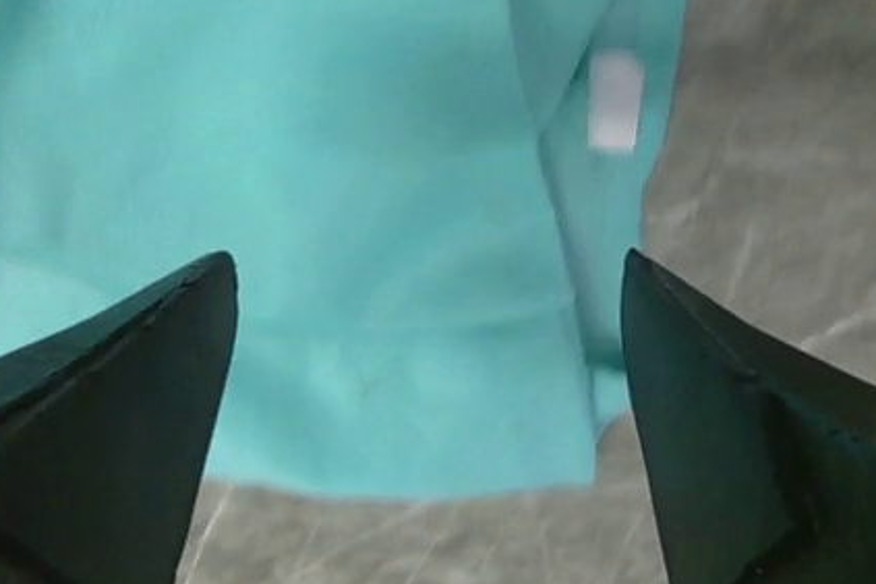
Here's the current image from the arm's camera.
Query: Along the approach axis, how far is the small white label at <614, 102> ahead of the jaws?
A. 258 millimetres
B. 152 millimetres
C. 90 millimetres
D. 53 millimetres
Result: C
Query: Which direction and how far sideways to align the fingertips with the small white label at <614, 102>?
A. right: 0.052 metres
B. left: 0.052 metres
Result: A
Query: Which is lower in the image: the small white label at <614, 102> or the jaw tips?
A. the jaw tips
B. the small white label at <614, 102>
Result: A
